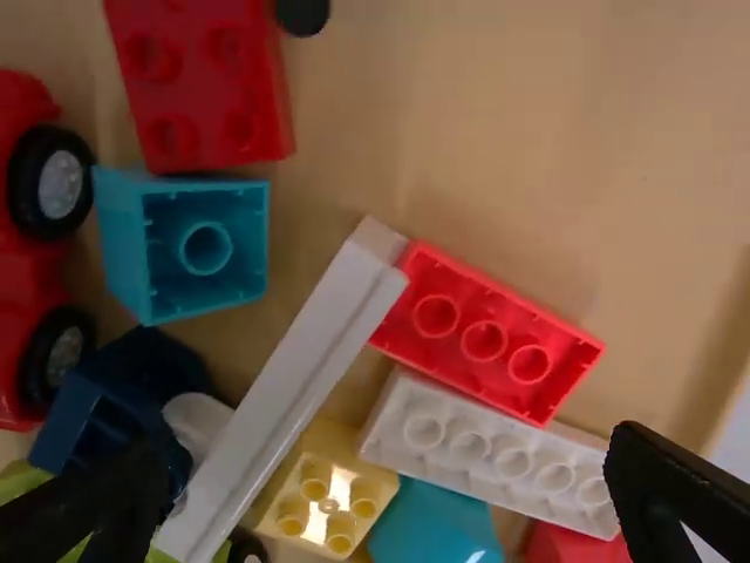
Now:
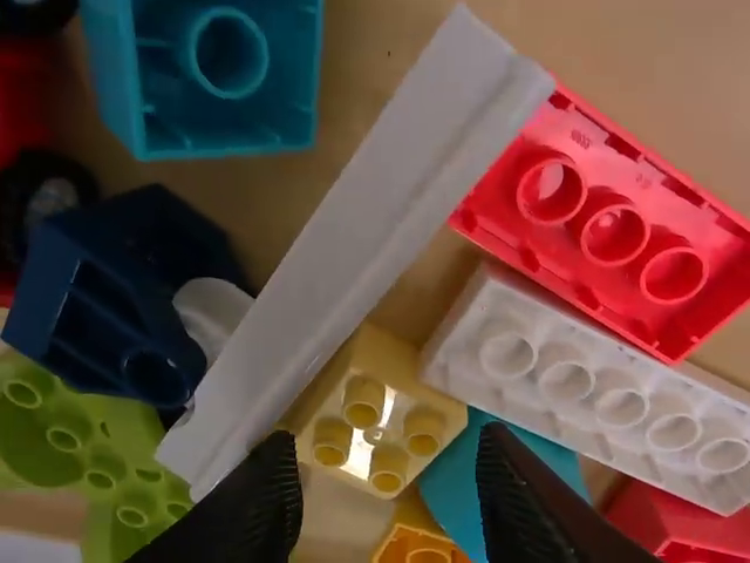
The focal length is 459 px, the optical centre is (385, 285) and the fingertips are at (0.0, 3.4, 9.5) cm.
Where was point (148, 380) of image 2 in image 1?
[151, 483]
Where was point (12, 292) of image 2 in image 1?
[38, 423]
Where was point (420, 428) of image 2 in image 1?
[361, 496]
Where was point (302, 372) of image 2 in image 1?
[269, 463]
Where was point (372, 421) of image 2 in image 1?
[323, 494]
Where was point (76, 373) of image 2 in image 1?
[86, 481]
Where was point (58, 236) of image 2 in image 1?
[86, 383]
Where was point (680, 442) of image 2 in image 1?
[563, 485]
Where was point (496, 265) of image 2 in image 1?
[405, 367]
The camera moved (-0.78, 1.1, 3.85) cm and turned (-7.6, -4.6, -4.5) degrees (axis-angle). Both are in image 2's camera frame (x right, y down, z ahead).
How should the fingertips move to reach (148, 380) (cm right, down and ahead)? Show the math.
In image 1: (151, 483)
Lens distortion: small
Corrected for the turn = (151, 483) rotated by (7.6, 4.6, 4.5) degrees = (193, 393)
Disparity in x = 193 - 148 = 45 px
Pixels from centre = 193 - 385 = -192 px
Depth = (focal length × move right - pixels from centre × move ahead) / disparity = (459 × (-0.78) - (-192) × 3.85) / 45 = (-358.02 - (-739.2)) / 45 = 381.18 / 45 = 8.5 cm
Right of the camera = (x - centre x) × depth / focal length = (148 - 385) × 8.5 / 459 = -4.4 cm
Down from the camera = (y - centre y) × depth / focal length = (380 - 285) × 8.5 / 459 = 1.8 cm
Offset = (right, down, depth) - fingertips = (-4.4, 1.8, 8.5) - (0.0, 3.4, 9.5) = (-4.4, -1.6, -1.0) cm
Is that point where the fingertips would close? no
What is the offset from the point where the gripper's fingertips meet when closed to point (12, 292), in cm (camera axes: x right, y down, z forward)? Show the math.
In image 1: (38, 423)
Lens distortion: small
Corrected for the turn = (38, 423) rotated by (7.6, 4.6, 4.5) degrees = (94, 329)
Disparity in x = 94 - 12 = 82 px
Pixels from centre = 94 - 385 = -291 px
Depth = (focal length × move right - pixels from centre × move ahead) / disparity = (459 × (-0.78) - (-291) × 3.85) / 82 = (-358.02 - (-1120.35)) / 82 = 762.33 / 82 = 9.3 cm
Right of the camera ≈ -7.7 cm
Down from the camera ≈ 0.1 cm
Offset = (right, down, depth) - fingertips = (-7.7, 0.1, 9.3) - (0.0, 3.4, 9.5) = (-7.7, -3.3, -0.2) cm
Is that point where the fingertips would close? no
